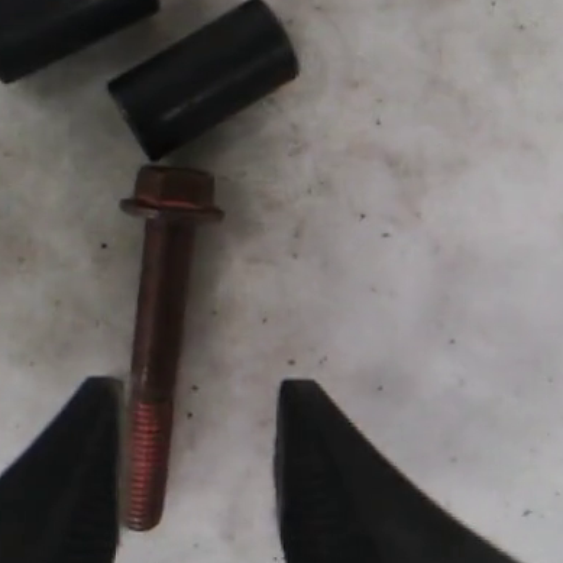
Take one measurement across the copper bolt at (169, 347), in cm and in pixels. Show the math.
Actual span ≈ 6.2 cm
Edge pixels: (168, 464), (171, 167)
Span in the image = √((171 − 168)² + (464 − 167)²) = 297 px
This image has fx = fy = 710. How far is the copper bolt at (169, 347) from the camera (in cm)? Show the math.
Depth = focal length × actual span ÷ span in the image = 710 × 6.2 ÷ 297 = 14.8 cm
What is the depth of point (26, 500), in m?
0.078
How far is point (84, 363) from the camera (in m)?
0.147
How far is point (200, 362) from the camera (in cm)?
14.9
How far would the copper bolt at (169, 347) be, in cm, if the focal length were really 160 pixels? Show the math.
Depth = focal length × actual span ÷ span in the image = 160 × 6.2 ÷ 297 = 3.3 cm
